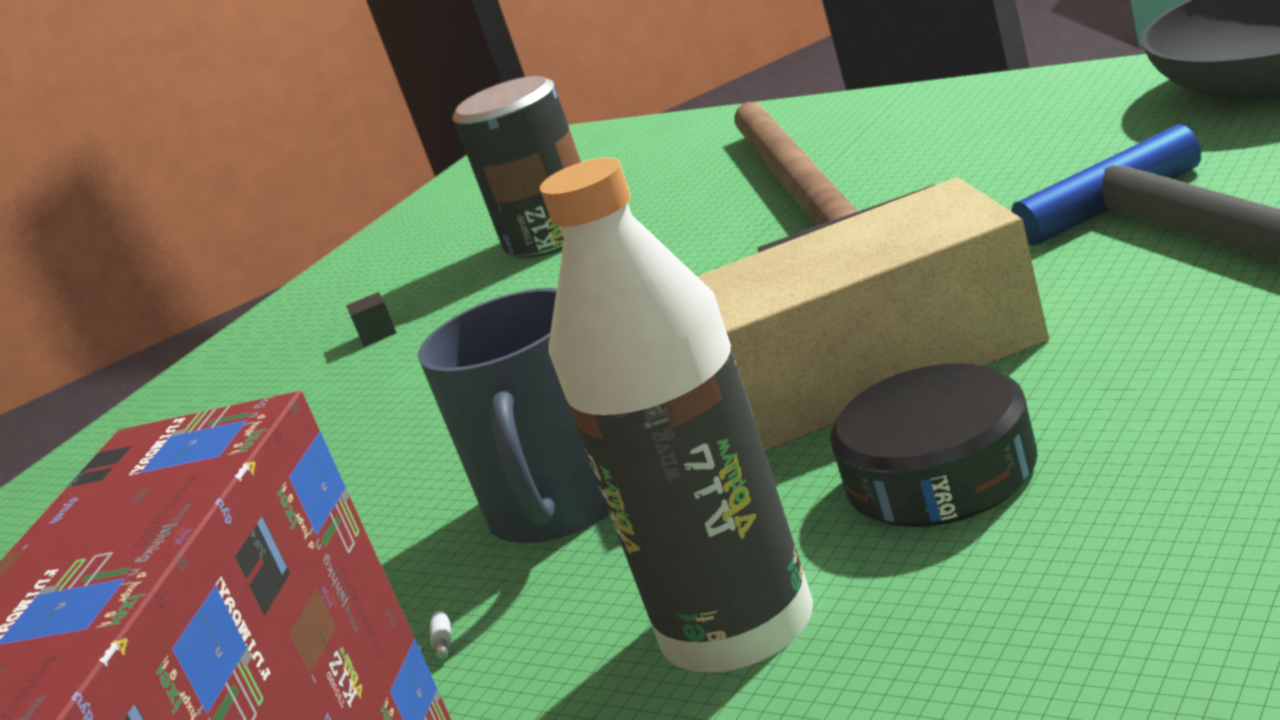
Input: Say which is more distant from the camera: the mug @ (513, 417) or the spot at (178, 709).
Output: mug @ (513, 417)
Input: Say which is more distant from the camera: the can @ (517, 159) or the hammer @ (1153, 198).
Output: can
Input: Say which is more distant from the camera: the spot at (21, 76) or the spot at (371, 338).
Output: spot at (21, 76)
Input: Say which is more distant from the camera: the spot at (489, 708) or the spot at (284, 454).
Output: spot at (489, 708)
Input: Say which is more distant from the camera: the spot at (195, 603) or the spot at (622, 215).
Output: spot at (622, 215)
